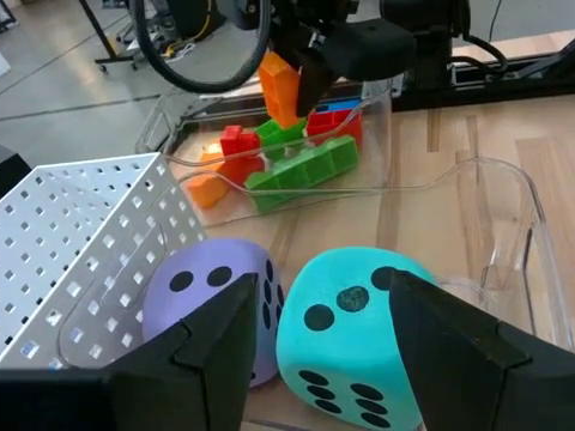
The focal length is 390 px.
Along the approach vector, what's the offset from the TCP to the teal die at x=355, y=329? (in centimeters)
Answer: Close to 7.1 cm.
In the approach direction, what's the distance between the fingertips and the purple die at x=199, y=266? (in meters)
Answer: Estimated 0.138 m.
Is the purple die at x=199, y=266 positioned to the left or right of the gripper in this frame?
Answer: It's left for the purple die at x=199, y=266.
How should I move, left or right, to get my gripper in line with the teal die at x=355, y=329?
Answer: Right.
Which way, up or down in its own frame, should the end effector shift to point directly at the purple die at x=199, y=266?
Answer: It's down in the gripper's frame.
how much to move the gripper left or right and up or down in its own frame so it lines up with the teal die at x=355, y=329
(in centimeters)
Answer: Go 2.2 cm to the right and 6.6 cm down.
